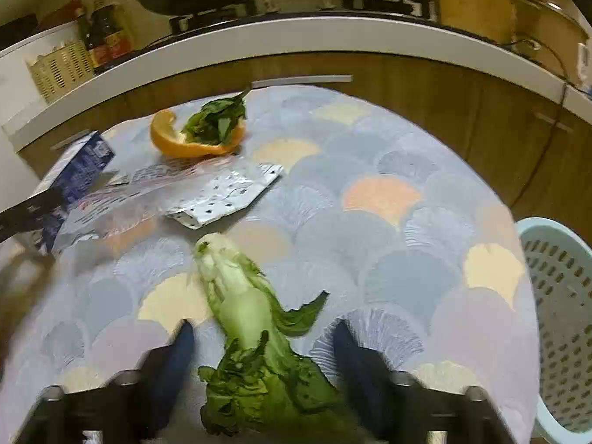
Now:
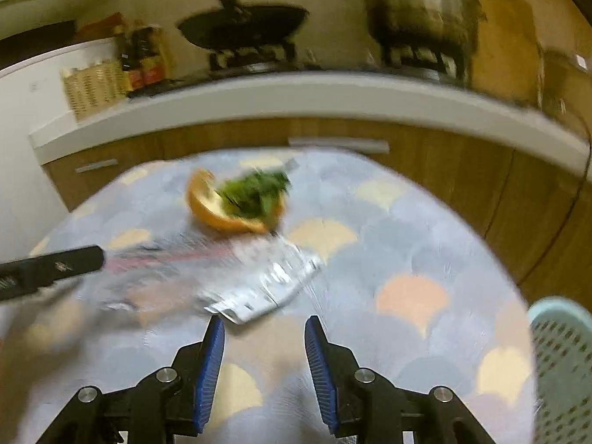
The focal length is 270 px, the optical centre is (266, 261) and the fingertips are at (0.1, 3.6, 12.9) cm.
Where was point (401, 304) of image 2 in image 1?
[370, 202]
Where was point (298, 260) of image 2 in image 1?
[259, 172]
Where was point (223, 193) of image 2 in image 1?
[186, 129]
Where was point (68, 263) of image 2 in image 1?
[38, 205]
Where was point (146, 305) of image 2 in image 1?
[114, 230]
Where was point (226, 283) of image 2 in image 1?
[187, 197]
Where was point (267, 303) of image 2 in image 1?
[227, 208]
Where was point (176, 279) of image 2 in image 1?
[140, 201]
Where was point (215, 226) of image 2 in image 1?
[179, 157]
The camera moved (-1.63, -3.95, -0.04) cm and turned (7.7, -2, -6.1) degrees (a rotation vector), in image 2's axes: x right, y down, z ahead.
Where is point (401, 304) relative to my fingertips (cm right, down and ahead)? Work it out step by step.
Match in image 1: (370, 202)
Lens distortion: too large to triangulate
Depth by eye ~ 17.1 cm
Right of the camera ~ 9.5 cm
Down from the camera ~ 3.0 cm
Offset = (right, down, depth) - fingertips = (9.5, 3.0, 17.1) - (0.1, 3.6, 12.9) = (9.4, -0.6, 4.2) cm
Between the fingers? no
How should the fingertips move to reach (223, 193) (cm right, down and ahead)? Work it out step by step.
Match in image 1: (186, 129)
Lens distortion: too large to triangulate
Depth by eye ~ 22.3 cm
Right of the camera ~ -3.7 cm
Down from the camera ~ -5.8 cm
Offset = (right, down, depth) - fingertips = (-3.7, -5.8, 22.3) - (0.1, 3.6, 12.9) = (-3.8, -9.4, 9.4) cm
Between the fingers? no
